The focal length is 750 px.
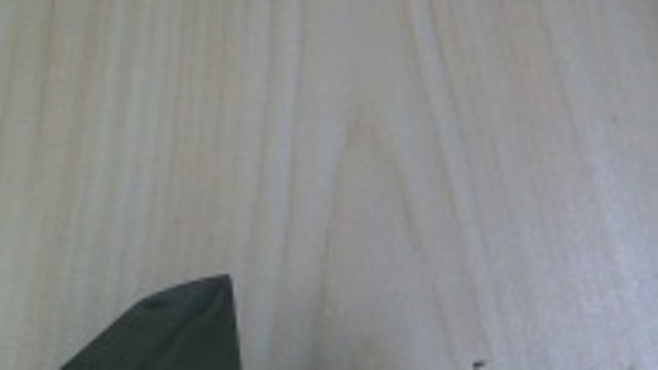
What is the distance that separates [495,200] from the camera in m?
0.118

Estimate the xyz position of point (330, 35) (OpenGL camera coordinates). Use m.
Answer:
(0.001, 0.027, -0.145)

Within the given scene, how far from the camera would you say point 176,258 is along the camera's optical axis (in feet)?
0.397

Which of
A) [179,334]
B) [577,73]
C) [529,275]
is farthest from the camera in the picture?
[577,73]

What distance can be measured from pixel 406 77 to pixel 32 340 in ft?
0.242

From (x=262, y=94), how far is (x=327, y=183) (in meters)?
0.024

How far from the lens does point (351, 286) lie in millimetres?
113

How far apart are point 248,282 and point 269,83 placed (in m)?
0.040

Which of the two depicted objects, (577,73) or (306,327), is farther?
(577,73)

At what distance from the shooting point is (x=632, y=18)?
0.448 feet

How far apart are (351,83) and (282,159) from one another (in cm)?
2.0

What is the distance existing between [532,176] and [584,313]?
0.026 meters

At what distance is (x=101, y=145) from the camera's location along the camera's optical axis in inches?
5.39

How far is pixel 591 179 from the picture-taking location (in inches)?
4.60

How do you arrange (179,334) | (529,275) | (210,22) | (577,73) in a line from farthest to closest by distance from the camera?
1. (210,22)
2. (577,73)
3. (529,275)
4. (179,334)

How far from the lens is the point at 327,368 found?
10.5cm

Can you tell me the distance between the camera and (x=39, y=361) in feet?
0.374

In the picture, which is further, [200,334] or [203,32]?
[203,32]

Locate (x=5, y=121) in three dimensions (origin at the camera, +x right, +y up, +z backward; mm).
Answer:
(-55, 10, -144)

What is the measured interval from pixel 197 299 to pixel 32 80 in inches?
3.15

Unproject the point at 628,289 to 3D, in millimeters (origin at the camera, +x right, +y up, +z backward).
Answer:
(44, -15, -104)

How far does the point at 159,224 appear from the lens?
0.125m
